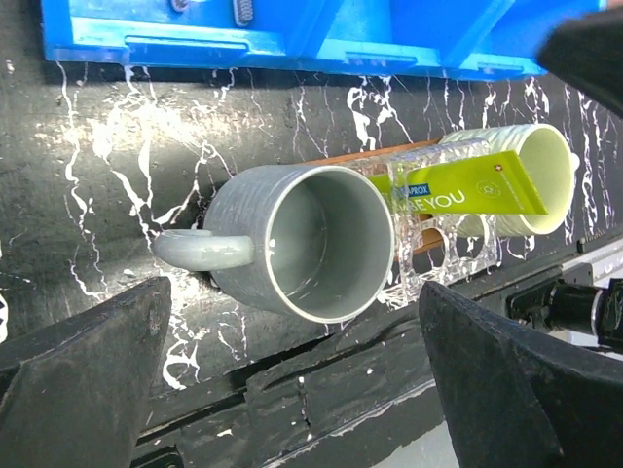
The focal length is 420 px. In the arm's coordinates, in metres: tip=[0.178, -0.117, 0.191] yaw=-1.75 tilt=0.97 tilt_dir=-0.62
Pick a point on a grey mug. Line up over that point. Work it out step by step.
Grey mug: at (313, 244)
Going straight down, the gripper lands at: (217, 268)
Gap right in the image ~ 0.103 m
Gap up in the image ~ 0.005 m
Image right, in the arm's axes = (cos(yaw), sin(yaw)) = (cos(-1.75), sin(-1.75)) = (-0.178, -0.984)
Image up, in the arm's axes = (-sin(yaw), cos(yaw)) = (0.984, -0.178)
Move = gap right * image right + gap up * image up = 0.103 * (-0.178, -0.984) + 0.005 * (0.984, -0.178) = (-0.013, -0.102) m
Target = tip + move = (0.178, -0.117) + (-0.013, -0.102) = (0.165, -0.219) m
Distance to move = sqrt((-0.013)**2 + (-0.102)**2) = 0.103 m
Already lined up (within 0.02 m)? 0.103 >= 0.02, so no
